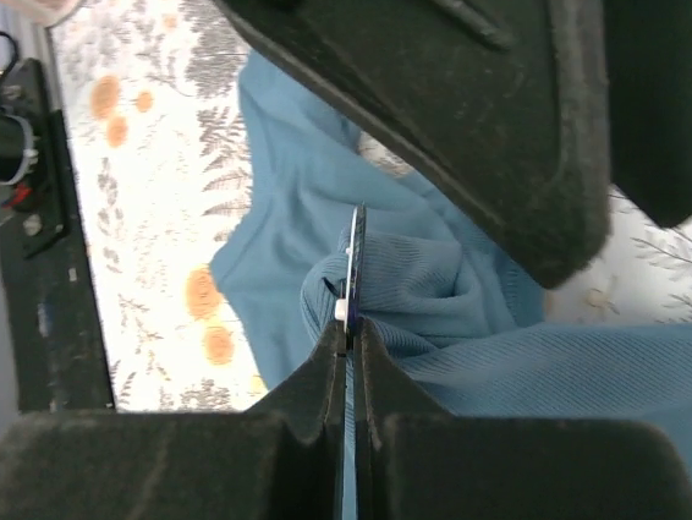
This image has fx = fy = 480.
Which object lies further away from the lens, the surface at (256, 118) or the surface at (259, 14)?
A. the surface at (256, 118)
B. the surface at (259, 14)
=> A.
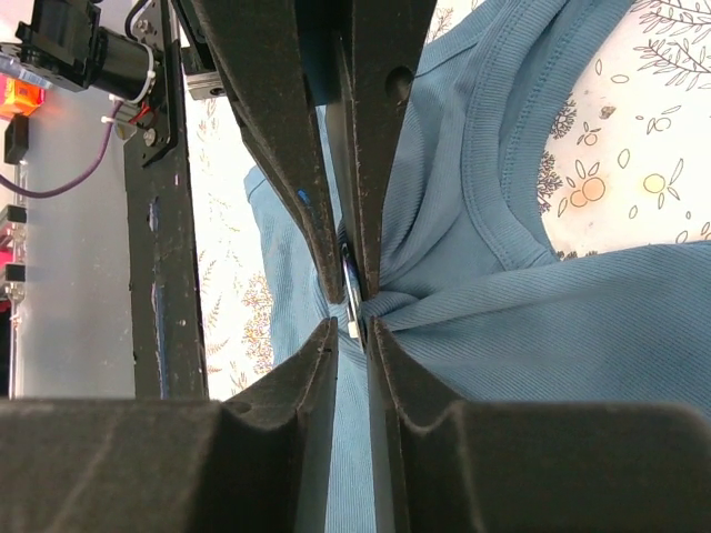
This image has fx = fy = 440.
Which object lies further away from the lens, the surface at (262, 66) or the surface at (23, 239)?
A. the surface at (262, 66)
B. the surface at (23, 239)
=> B.
